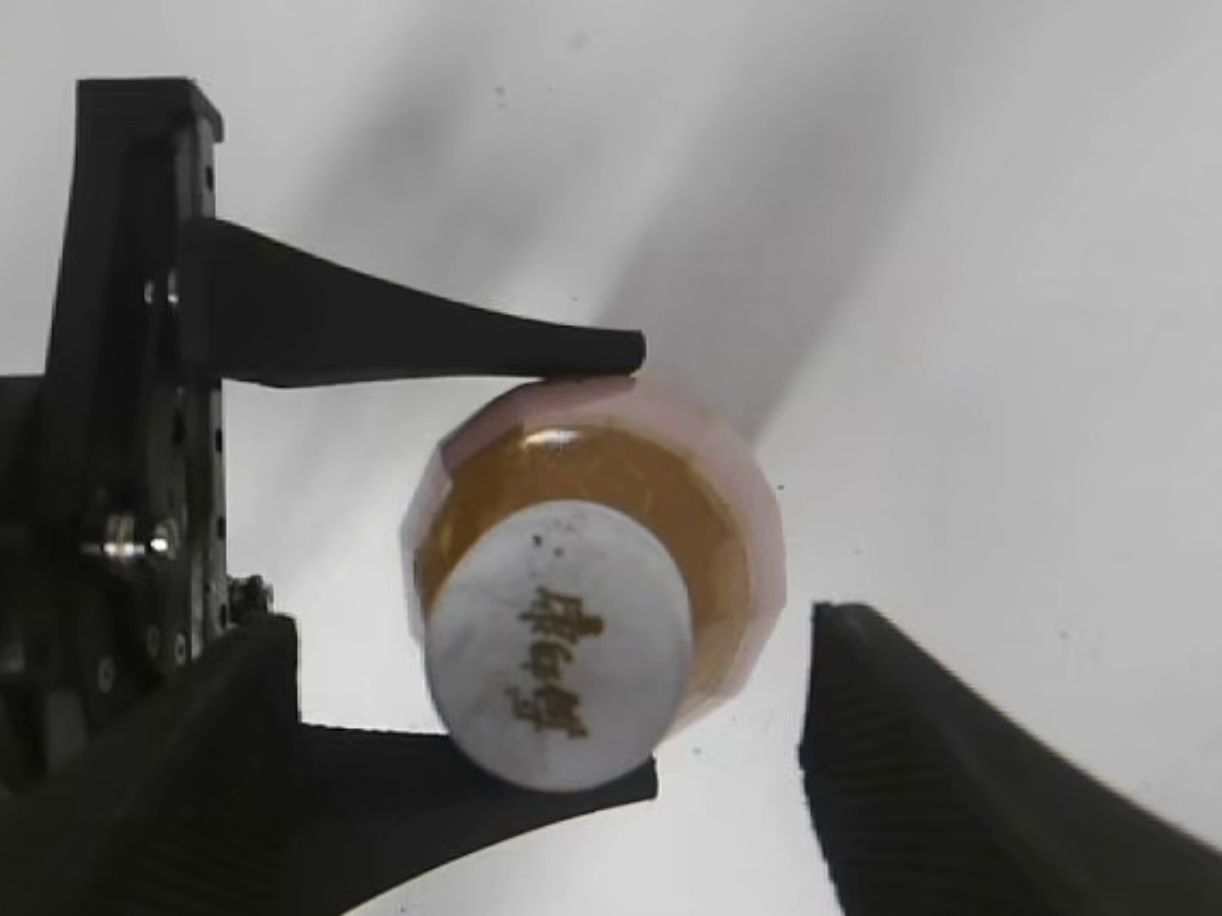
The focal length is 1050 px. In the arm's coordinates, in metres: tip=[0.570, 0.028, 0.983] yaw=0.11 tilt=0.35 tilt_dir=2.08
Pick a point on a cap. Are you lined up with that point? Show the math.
Cap: pixel (561, 651)
Where the gripper would land: (556, 686)
Gap right in the image ≈ 0.002 m
Gap up in the image ≈ 0.006 m
Image right, in the arm's axes = (cos(yaw), sin(yaw)) = (cos(0.11), sin(0.11)) = (0.994, 0.110)
Image up, in the arm's axes = (-sin(yaw), cos(yaw)) = (-0.110, 0.994)
Move = gap right · image right + gap up · image up = 0.002 · (0.994, 0.110) + 0.006 · (-0.110, 0.994) = (0.001, 0.006) m
Goal = tip + move = (0.570, 0.028) + (0.001, 0.006) = (0.571, 0.034) m
Distance to move = √(0.001² + 0.006²) = 0.006 m
Lined up (within 0.02 m)? 0.006 < 0.02, so yes
